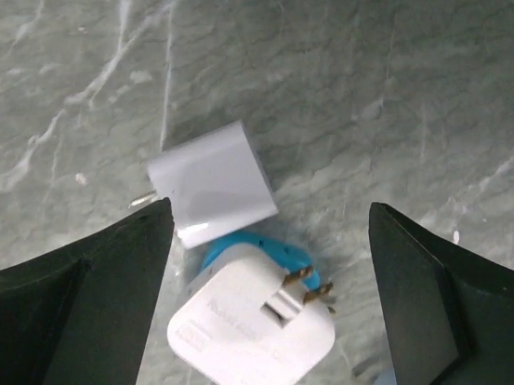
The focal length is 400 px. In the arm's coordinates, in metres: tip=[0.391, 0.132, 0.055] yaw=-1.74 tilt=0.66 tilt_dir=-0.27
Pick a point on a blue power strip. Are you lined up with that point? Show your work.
Blue power strip: pixel (286, 254)
Spot straight below the gripper: (269, 194)
Offset right in the image ≈ 0.009 m
Offset up in the image ≈ -0.035 m
Image right, in the arm's axes = (cos(yaw), sin(yaw)) = (cos(-1.74), sin(-1.74)) = (-0.168, -0.986)
Image up, in the arm's axes = (-sin(yaw), cos(yaw)) = (0.986, -0.168)
Move = offset right × image right + offset up × image up = 0.009 × (-0.168, -0.986) + (-0.035) × (0.986, -0.168) = (-0.036, -0.003) m
New position = tip + move = (0.391, 0.132) + (-0.036, -0.003) = (0.355, 0.129) m
Distance to move = √((-0.036)² + (-0.003)²) = 0.036 m
Lined up (within 0.02 m)? 0.036 ≥ 0.02, so no
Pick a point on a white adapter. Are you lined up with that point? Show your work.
White adapter: pixel (251, 336)
Spot straight below the gripper: (269, 194)
Offset right in the image ≈ -0.009 m
Offset up in the image ≈ -0.062 m
Image right, in the arm's axes = (cos(yaw), sin(yaw)) = (cos(-1.74), sin(-1.74)) = (-0.168, -0.986)
Image up, in the arm's axes = (-sin(yaw), cos(yaw)) = (0.986, -0.168)
Move = offset right × image right + offset up × image up = -0.009 × (-0.168, -0.986) + (-0.062) × (0.986, -0.168) = (-0.060, 0.019) m
New position = tip + move = (0.391, 0.132) + (-0.060, 0.019) = (0.331, 0.151) m
Distance to move = √((-0.060)² + 0.019²) = 0.063 m
Lined up (within 0.02 m)? 0.063 ≥ 0.02, so no
